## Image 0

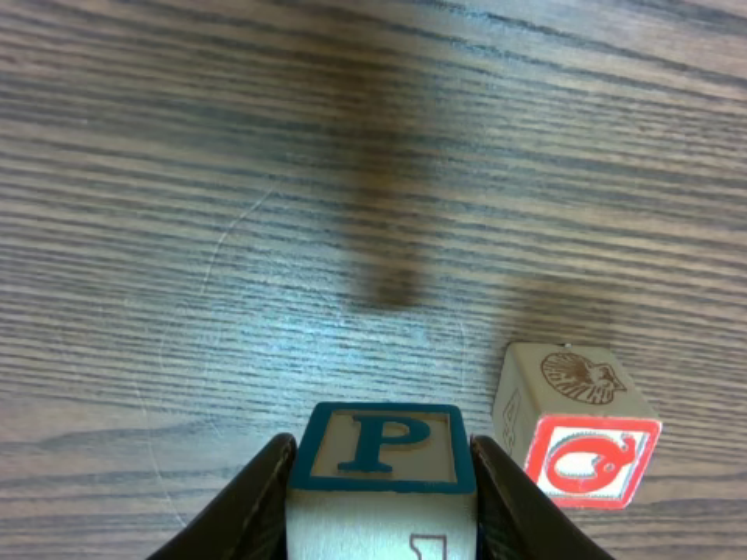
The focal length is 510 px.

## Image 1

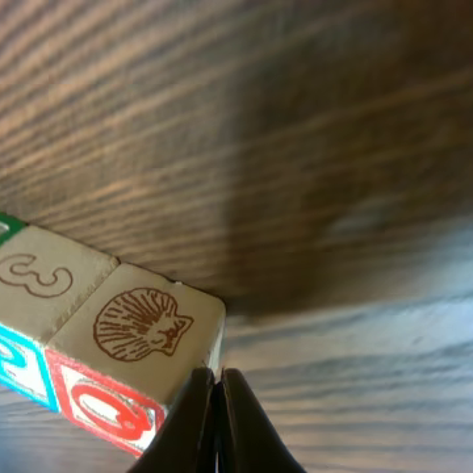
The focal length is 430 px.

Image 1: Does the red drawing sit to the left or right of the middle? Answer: left
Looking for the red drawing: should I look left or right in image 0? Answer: right
